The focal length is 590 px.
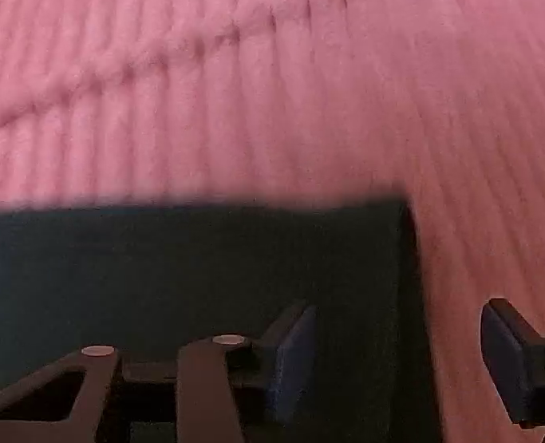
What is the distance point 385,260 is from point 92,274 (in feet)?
0.33

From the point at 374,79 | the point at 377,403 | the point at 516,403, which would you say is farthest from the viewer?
the point at 374,79

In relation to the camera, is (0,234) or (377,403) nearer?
(377,403)

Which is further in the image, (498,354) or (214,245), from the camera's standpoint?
(214,245)

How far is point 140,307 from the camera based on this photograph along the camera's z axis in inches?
7.66

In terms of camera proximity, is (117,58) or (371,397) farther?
(117,58)

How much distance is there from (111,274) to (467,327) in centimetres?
11.9

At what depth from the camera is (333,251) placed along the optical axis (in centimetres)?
18.5

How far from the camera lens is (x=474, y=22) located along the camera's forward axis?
207mm

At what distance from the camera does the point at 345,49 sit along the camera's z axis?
0.22 m

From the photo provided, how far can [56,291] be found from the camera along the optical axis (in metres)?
0.21

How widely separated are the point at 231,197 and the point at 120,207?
0.141 ft

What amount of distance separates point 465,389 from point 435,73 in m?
0.11

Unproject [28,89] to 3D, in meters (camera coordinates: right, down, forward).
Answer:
(-0.114, -0.057, 0.253)

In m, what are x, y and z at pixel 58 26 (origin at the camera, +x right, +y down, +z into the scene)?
(-0.108, -0.091, 0.269)

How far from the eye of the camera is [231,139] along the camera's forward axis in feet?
0.69

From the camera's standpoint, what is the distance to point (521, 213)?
0.17 meters

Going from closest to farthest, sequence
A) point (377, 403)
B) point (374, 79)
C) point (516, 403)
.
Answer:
point (516, 403) < point (377, 403) < point (374, 79)

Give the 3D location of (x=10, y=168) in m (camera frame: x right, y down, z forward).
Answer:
(-0.112, -0.020, 0.235)

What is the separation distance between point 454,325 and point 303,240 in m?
0.05

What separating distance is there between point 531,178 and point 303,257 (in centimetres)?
7.7

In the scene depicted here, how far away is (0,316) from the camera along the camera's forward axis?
0.21 m

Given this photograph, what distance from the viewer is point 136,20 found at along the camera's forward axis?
0.25 metres
